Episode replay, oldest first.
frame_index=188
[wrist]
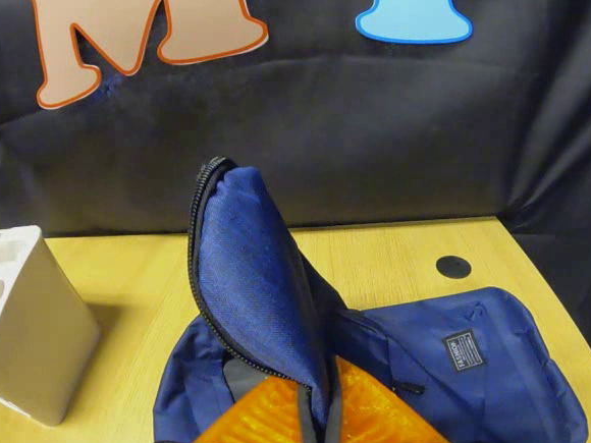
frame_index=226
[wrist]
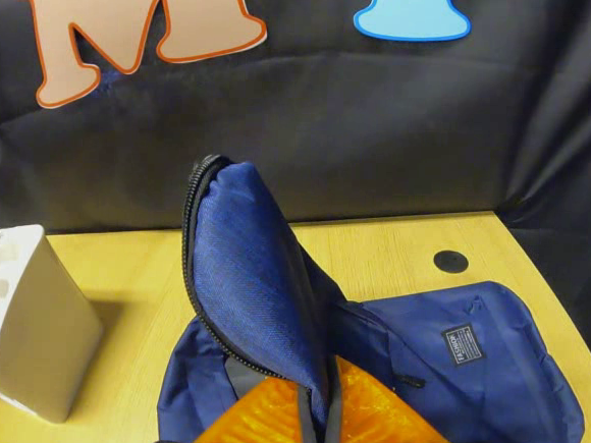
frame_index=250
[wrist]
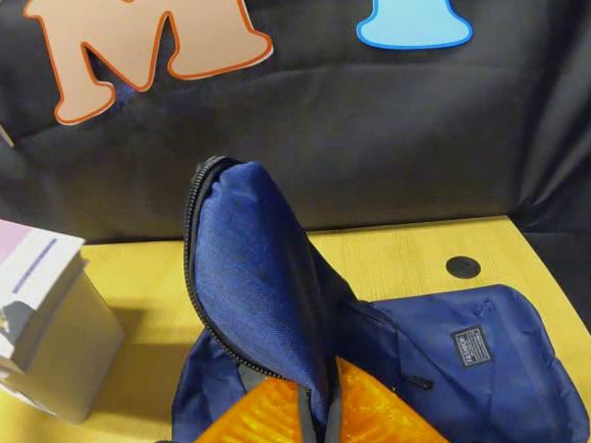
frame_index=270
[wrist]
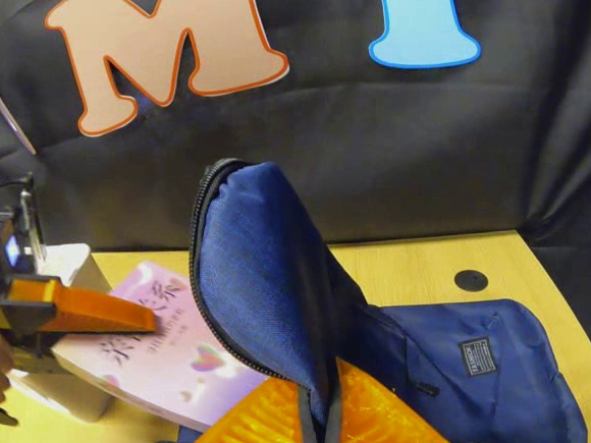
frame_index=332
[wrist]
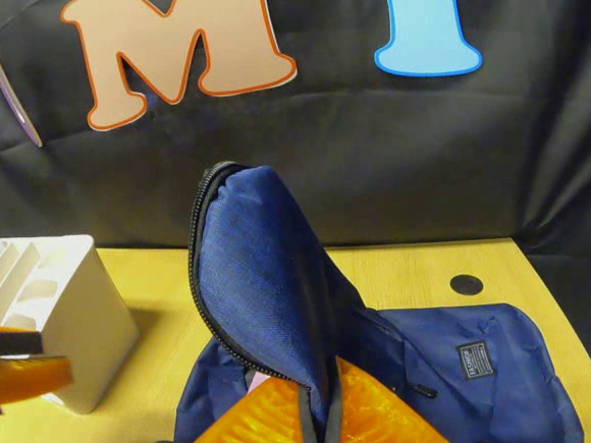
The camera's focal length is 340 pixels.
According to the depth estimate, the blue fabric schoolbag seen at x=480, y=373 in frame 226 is 243 millimetres from the camera.
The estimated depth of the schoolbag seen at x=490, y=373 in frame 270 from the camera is 251 millimetres.
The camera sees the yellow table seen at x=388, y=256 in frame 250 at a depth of 515 millimetres.
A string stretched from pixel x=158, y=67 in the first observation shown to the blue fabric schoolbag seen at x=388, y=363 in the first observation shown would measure 508 millimetres.
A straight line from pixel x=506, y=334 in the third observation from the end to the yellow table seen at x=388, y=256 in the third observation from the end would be 264 millimetres long.
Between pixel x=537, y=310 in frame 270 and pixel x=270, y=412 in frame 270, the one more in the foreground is pixel x=270, y=412 in frame 270.
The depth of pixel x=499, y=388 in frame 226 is 221 millimetres.
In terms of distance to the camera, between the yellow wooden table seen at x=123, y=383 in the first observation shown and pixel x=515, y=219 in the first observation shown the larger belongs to pixel x=515, y=219 in the first observation shown.
